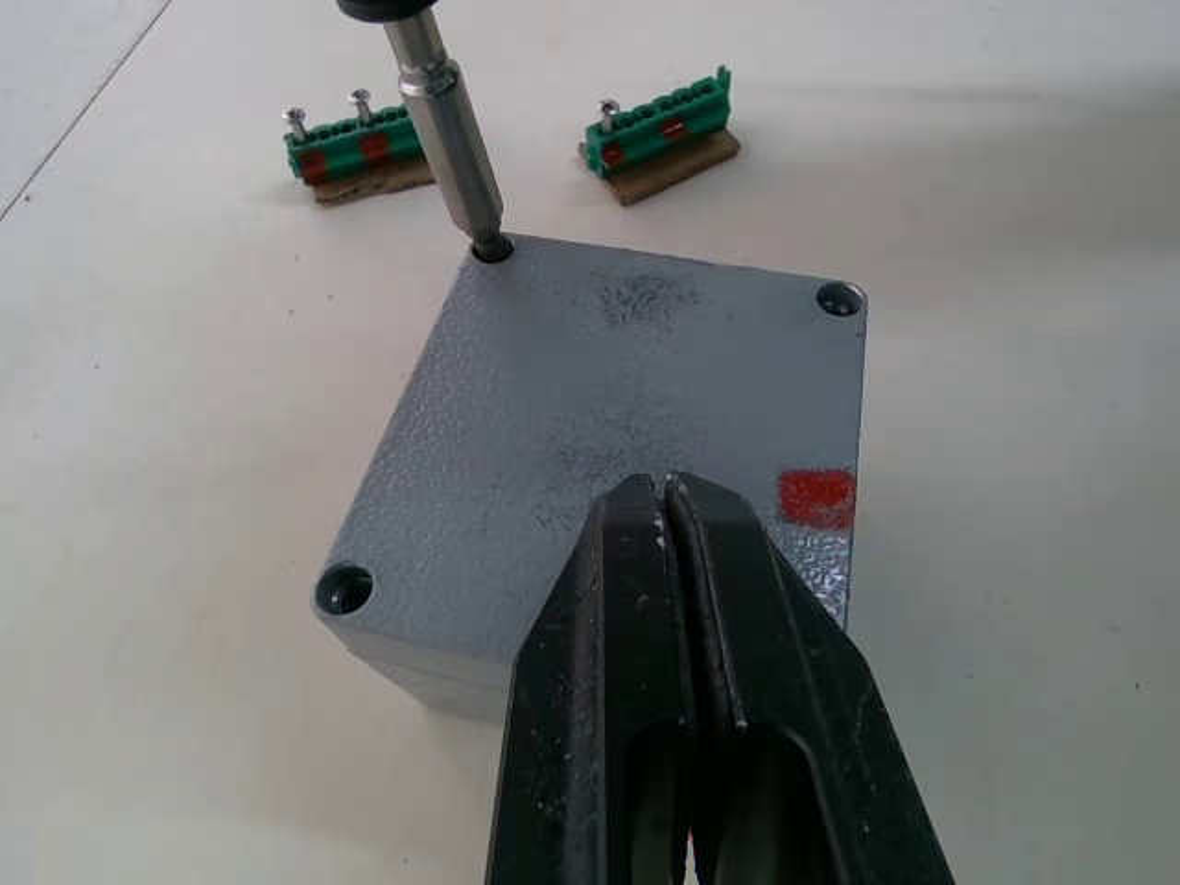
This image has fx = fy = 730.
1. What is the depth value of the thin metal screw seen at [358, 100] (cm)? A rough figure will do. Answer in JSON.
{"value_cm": 21}
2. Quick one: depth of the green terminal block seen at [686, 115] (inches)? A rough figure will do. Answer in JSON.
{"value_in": 8}
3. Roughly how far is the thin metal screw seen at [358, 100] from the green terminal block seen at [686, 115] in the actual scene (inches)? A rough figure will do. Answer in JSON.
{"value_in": 4}
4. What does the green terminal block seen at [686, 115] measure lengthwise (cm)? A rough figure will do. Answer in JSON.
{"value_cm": 5}
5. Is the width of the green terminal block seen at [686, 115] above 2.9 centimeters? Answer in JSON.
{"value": false}
